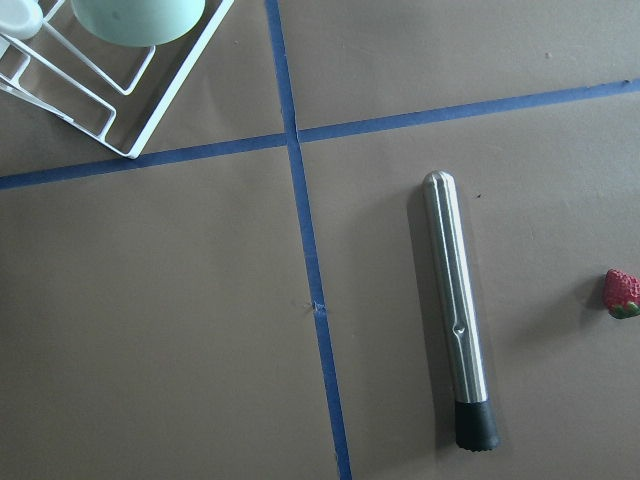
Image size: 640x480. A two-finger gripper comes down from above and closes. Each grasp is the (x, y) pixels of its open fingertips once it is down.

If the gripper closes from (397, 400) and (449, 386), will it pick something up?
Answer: No

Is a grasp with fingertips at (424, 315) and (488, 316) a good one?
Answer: Yes

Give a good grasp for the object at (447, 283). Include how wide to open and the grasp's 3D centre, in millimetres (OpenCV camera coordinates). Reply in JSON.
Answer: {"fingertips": [[425, 310], [484, 303]], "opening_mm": 46, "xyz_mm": [103, 49, 357]}

